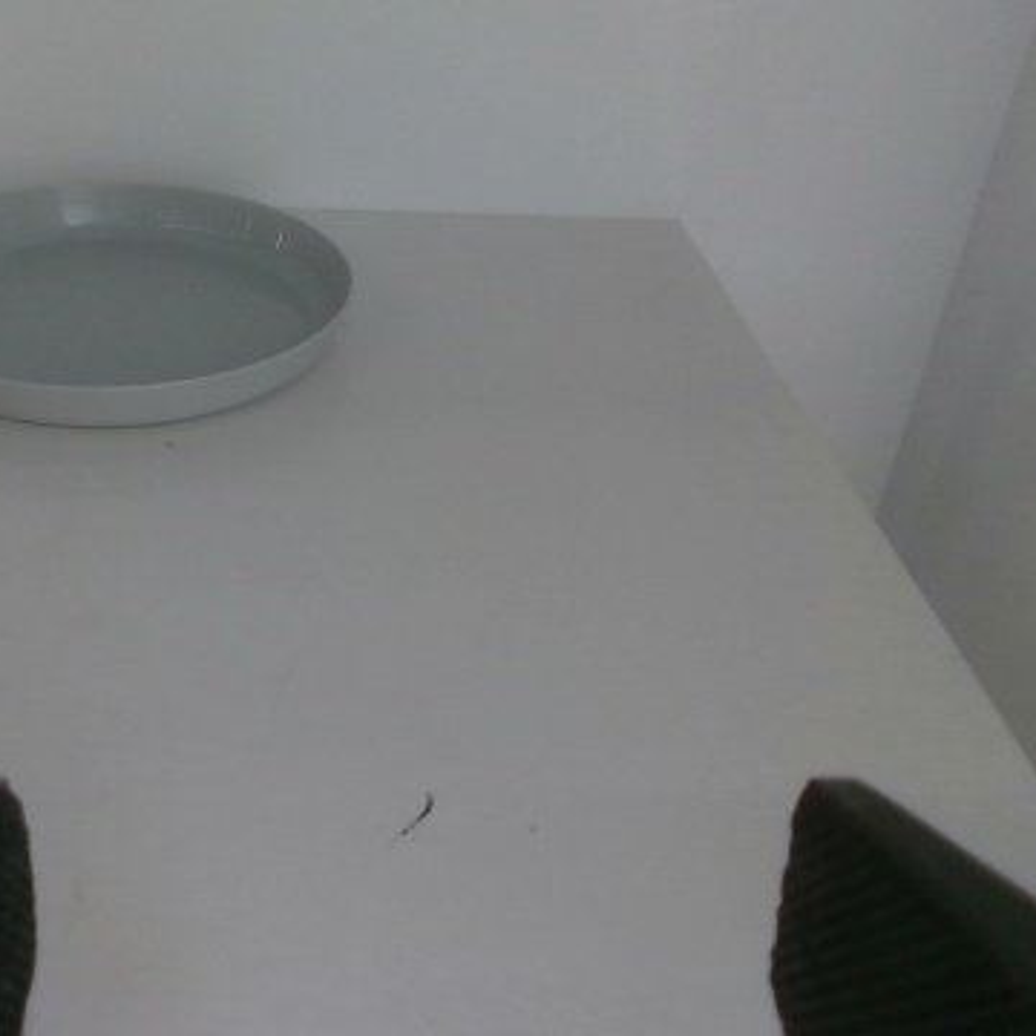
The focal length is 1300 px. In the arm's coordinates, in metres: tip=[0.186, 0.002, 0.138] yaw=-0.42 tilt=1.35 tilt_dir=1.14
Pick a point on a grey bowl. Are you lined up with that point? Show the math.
Grey bowl: at (107, 297)
Where the gripper would land if lowered straight down: below the image
Offset right in the image ≈ -0.100 m
Offset up in the image ≈ 0.410 m
Image right, in the arm's axes = (cos(yaw), sin(yaw)) = (cos(-0.42), sin(-0.42)) = (0.913, -0.408)
Image up, in the arm's axes = (-sin(yaw), cos(yaw)) = (0.408, 0.913)
Move = offset right × image right + offset up × image up = -0.100 × (0.913, -0.408) + 0.410 × (0.408, 0.913) = (0.076, 0.415) m
Target = tip + move = (0.186, 0.002) + (0.076, 0.415) = (0.262, 0.417) m
Length of the move = √(0.076² + 0.415²) = 0.422 m
Lined up (within 0.02 m)? 0.422 ≥ 0.02, so no
